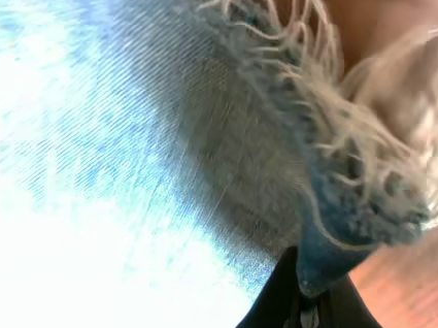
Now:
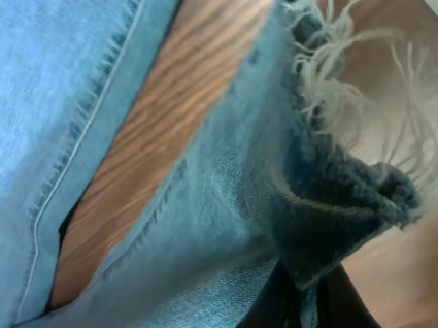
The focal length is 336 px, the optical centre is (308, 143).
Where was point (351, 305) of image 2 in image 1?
on the gripper
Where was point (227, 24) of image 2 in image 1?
out of view
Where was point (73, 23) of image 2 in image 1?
out of view
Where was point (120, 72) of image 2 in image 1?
out of view
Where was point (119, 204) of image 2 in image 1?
out of view
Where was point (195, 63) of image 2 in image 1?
out of view
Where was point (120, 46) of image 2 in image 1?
out of view
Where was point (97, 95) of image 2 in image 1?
out of view
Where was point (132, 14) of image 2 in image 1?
out of view
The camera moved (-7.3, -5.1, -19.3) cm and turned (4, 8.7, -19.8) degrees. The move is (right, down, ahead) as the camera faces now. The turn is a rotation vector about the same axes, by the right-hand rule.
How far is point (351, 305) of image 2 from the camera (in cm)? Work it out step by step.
Same point in image 1: it moves with the camera, so can't triangulate
Estimated depth ≈ 6.1 cm
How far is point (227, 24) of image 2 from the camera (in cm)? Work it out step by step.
Same point in image 1: out of view, so can't triangulate
Estimated depth ≈ 21.5 cm
